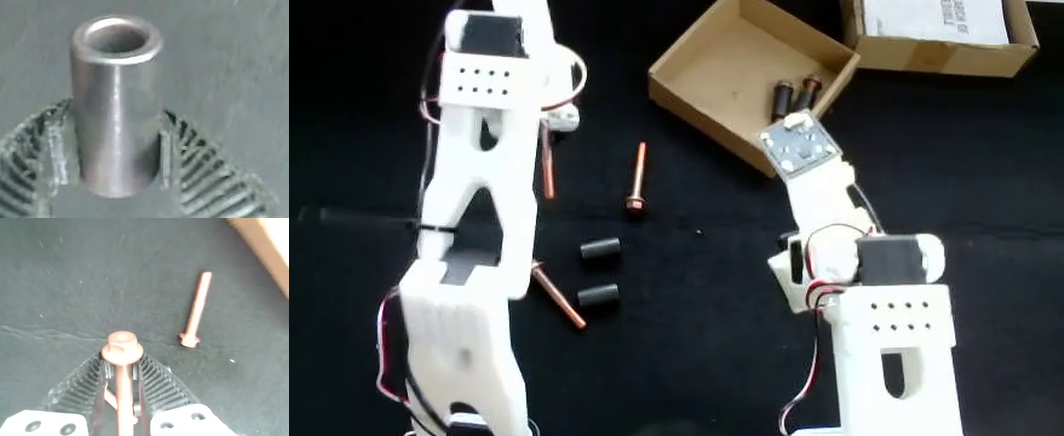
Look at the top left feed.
Operator: What is the longest measurement of the dark sleeve @ (x=118, y=103)? (in inches)
Robot: 1.6 inches
Operator: Determine whether the dark sleeve @ (x=118, y=103) is narrower than 2 inches.
Robot: yes
Operator: What's the depth of the dark sleeve @ (x=118, y=103) in this frame? (in inches)
Robot: 4.4 inches
